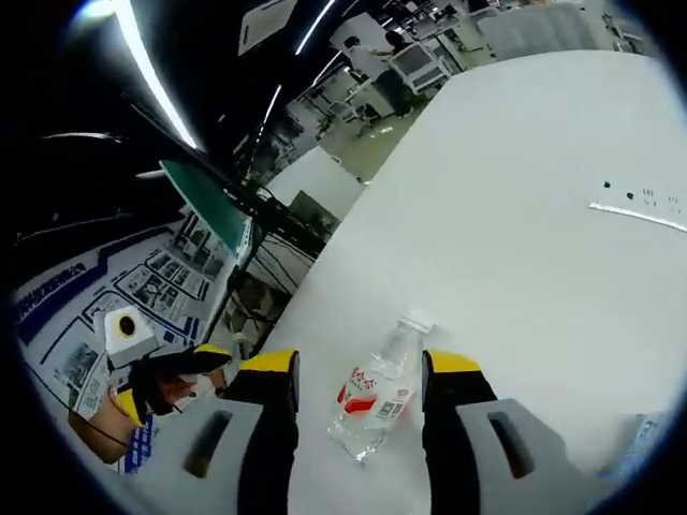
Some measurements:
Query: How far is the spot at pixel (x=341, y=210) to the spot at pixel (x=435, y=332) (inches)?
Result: That's roughly 74.2 in.
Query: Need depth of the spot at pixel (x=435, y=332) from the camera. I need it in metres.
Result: 0.208 m, roughly.
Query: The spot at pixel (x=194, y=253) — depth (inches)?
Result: Maybe 153.3 in.
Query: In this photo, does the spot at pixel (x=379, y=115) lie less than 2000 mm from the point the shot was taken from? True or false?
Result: False.
